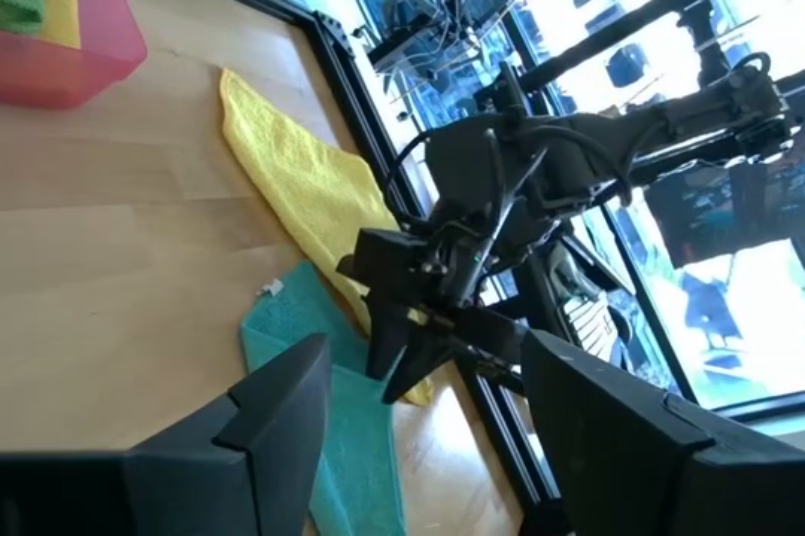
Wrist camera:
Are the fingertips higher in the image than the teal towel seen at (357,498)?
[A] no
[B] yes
B
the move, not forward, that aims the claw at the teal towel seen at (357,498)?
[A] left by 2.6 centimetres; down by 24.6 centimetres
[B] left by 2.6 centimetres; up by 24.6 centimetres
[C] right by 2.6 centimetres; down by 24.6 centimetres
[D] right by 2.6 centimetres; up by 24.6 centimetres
A
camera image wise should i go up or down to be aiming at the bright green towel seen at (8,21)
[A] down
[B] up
B
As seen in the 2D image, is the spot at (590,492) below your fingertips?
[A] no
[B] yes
B
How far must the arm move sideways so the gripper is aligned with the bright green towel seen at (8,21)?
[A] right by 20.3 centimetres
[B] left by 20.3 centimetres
B
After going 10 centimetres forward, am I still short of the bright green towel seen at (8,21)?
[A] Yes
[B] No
A
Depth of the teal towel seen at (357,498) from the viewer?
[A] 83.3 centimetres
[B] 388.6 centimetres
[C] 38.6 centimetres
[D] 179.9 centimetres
C
